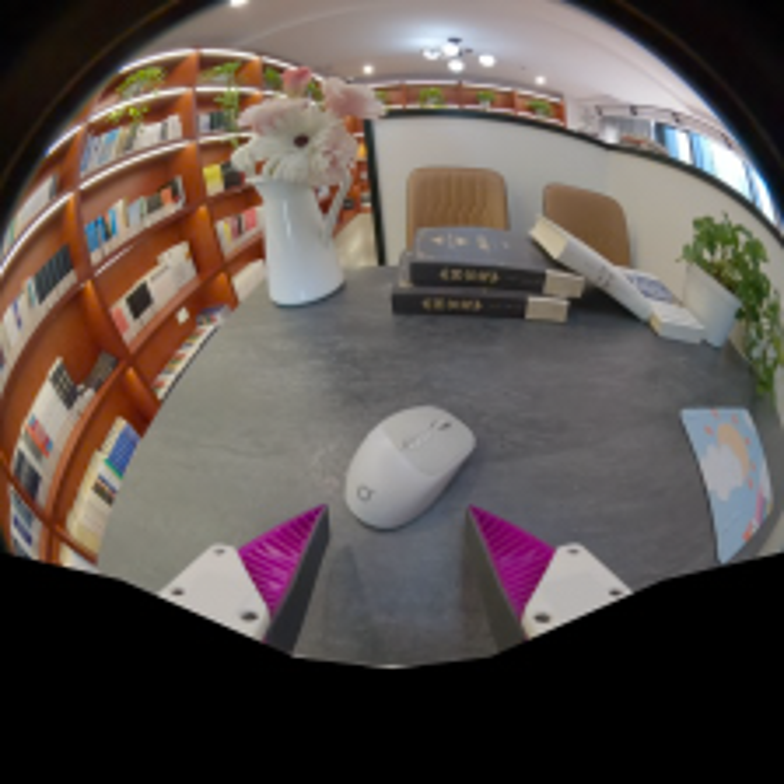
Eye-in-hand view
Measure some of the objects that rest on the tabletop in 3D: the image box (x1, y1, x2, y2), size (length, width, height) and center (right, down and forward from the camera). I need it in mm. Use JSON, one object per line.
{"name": "white computer mouse", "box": [346, 406, 476, 528], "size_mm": [97, 59, 40], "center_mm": [13, 53, 211]}

